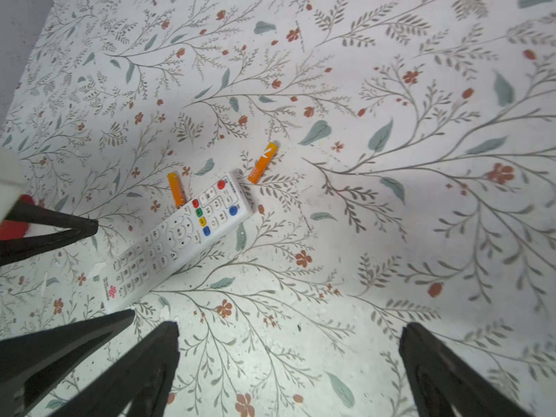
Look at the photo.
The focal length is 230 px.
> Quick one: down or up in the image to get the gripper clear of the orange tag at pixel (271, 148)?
Down.
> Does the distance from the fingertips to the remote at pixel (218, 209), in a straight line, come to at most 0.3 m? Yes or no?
Yes.
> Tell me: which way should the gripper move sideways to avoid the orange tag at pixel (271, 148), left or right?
Right.
